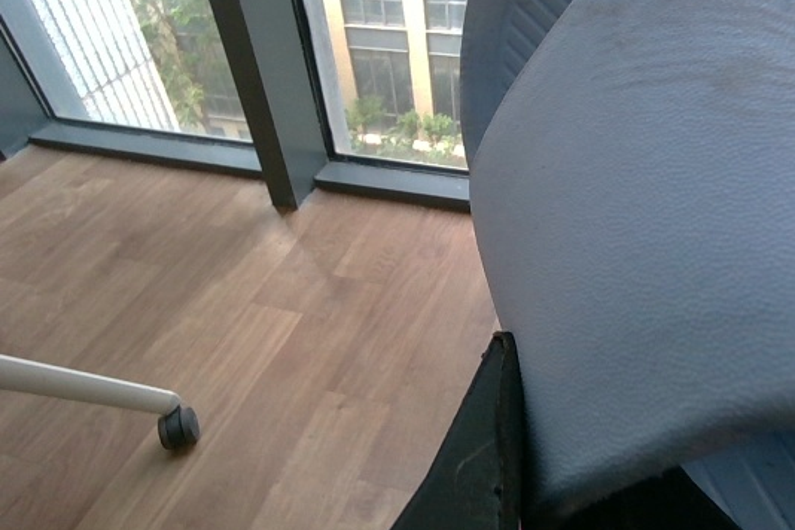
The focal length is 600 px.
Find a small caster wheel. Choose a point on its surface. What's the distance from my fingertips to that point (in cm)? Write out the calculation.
Where the fingertips would meet: at (528, 350), depth ≈ 10.2 cm
Small caster wheel: at (180, 425), depth ≈ 80.4 cm
Ahead = object depth - fingertip depth = 80.4 - 10.2 = 70.2 cm
Right of the fingertips ≈ -41.1 cm
Down from the fingertips ≈ 25.2 cm
Straight-line distance = √(ahead² + right² + down²) = √(70.2² + (-41.1)² + 25.2²) = 85.2 cm
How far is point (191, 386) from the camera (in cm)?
88.4
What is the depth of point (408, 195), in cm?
126.6
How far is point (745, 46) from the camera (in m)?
0.076
